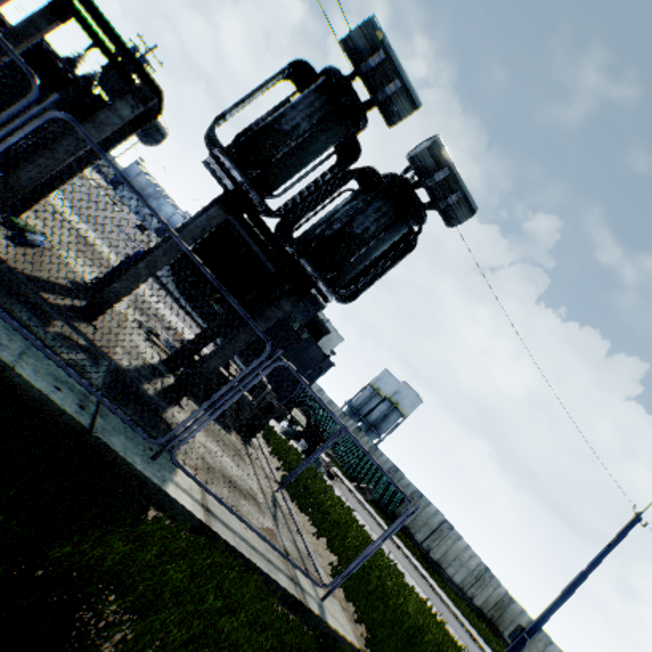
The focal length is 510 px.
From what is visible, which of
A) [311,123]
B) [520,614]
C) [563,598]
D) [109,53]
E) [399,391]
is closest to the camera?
[311,123]

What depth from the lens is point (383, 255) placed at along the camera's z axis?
1309 centimetres

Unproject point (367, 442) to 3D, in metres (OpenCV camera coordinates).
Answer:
(4.58, 12.21, 52.43)

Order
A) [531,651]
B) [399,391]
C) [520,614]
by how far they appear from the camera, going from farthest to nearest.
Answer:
1. [399,391]
2. [520,614]
3. [531,651]

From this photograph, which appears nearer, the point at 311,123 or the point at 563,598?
the point at 311,123

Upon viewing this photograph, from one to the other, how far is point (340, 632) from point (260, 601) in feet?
7.08

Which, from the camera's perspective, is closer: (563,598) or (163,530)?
(163,530)

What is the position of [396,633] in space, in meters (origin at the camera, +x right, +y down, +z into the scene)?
(1.40, 6.03, 9.52)

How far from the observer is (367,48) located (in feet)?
31.6

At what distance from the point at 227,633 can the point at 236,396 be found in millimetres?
3013

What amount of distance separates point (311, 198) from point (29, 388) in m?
7.93

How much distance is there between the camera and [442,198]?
422 inches

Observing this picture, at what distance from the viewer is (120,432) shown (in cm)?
682

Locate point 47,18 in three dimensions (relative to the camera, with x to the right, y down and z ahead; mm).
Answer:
(-5110, -5730, 10798)

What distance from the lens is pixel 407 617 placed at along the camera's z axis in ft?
35.6

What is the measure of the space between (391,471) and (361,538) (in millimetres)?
31834

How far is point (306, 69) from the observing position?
36.0 ft

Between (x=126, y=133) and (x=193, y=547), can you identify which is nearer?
(x=193, y=547)

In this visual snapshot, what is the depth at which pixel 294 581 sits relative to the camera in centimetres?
786

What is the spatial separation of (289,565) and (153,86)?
8510 millimetres

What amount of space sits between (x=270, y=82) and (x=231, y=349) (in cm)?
536

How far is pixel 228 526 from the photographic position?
7361 millimetres

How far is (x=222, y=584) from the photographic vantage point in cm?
575
